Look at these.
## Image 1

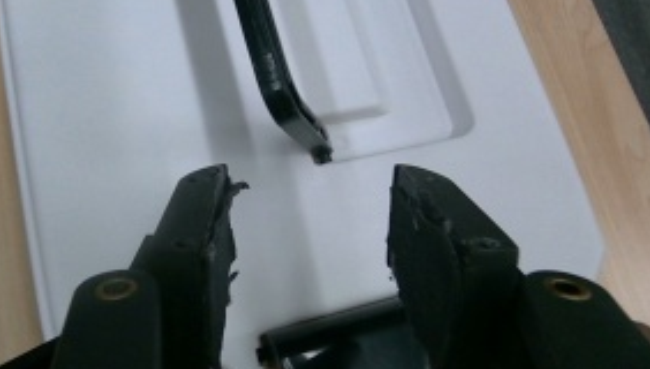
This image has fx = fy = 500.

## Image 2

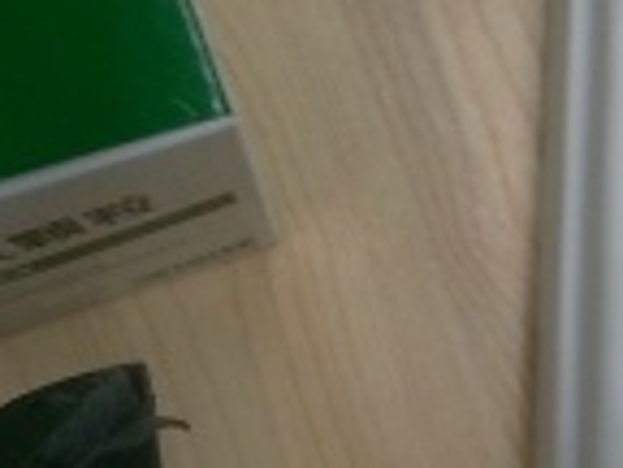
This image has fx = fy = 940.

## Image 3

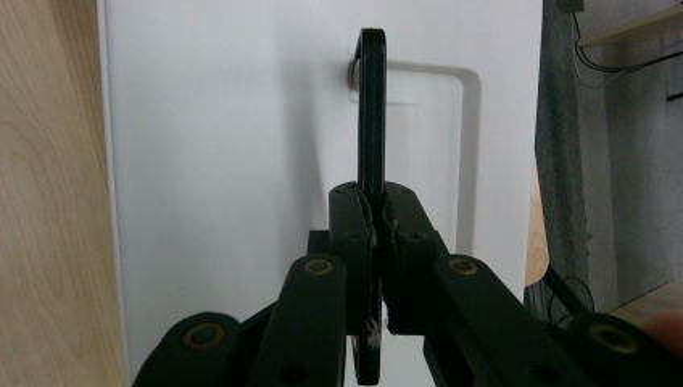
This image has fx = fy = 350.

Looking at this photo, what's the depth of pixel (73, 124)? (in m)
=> Pixel (73, 124) sits about 0.246 m away.
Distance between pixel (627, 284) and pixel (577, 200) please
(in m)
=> roughly 0.499 m
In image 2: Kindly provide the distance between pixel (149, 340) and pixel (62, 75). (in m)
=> 0.079 m
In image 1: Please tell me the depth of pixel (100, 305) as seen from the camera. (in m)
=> Somewhere near 0.064 m.
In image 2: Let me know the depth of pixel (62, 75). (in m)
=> Roughly 0.117 m.
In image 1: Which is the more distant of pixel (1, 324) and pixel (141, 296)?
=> Looks like pixel (1, 324).
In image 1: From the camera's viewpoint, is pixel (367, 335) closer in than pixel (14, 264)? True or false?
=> True.
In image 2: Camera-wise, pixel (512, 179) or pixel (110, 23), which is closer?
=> Pixel (110, 23) is closer.
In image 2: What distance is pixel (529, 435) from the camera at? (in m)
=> About 0.180 m from the camera.
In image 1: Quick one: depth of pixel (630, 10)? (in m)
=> Pixel (630, 10) sits about 1.273 m away.
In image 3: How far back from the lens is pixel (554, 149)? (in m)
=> Around 1.241 m.
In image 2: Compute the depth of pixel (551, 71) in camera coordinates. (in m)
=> Looks like 0.189 m.
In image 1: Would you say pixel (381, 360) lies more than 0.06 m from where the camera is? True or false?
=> True.
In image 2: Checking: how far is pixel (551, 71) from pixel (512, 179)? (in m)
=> Approximately 0.023 m.
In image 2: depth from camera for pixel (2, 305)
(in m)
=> 0.164 m, roughly.
